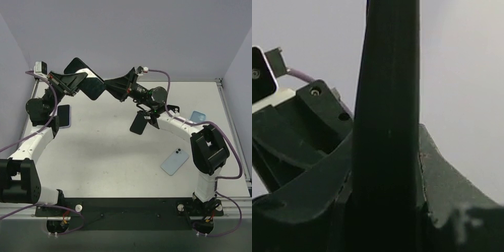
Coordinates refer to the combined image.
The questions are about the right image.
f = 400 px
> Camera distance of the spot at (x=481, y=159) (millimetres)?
934
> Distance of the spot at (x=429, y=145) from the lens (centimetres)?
11.6
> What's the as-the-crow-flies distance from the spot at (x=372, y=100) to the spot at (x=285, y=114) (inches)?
8.4
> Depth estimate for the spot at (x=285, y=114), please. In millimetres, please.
287
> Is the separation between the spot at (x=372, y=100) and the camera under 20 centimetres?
Yes.
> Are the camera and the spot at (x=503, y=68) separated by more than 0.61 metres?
Yes.
